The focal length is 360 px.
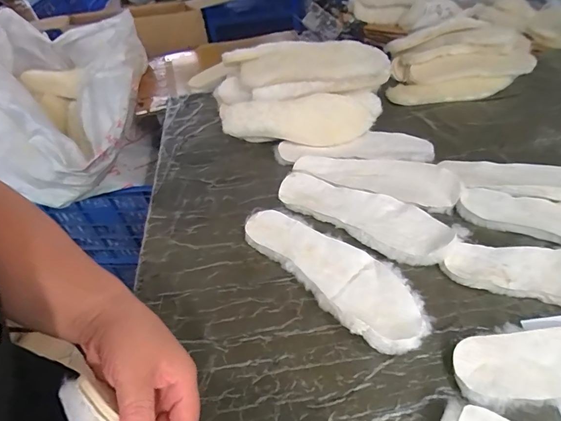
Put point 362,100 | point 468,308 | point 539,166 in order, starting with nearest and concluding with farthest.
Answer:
point 468,308 → point 539,166 → point 362,100

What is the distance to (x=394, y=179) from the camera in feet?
1.882

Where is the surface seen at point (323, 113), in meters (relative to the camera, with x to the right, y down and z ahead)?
(0.079, -0.178, 0.654)

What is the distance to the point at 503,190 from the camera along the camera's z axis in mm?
532

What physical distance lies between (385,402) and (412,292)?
12.8 centimetres

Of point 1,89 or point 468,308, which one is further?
point 1,89

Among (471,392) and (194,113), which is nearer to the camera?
(471,392)

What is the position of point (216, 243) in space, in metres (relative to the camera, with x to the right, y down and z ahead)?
(-0.091, 0.048, 0.532)

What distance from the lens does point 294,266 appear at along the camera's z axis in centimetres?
46.7

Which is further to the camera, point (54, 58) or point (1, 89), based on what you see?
point (54, 58)

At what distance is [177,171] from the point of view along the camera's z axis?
26.14 inches

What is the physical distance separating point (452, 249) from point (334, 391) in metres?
0.236

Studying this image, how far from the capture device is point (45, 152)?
2.734 feet

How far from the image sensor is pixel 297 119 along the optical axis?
0.645 meters

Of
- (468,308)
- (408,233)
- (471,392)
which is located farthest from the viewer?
(408,233)

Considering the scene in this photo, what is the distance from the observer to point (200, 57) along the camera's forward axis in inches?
53.68

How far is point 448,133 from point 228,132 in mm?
442

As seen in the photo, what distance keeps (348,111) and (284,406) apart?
1.608ft

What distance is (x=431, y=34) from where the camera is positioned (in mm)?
807

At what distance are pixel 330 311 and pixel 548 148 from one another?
21.31 inches

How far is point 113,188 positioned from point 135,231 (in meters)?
0.186

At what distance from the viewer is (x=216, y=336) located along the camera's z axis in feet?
1.419

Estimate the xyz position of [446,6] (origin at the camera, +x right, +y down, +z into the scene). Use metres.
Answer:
(0.488, -0.598, 1.015)
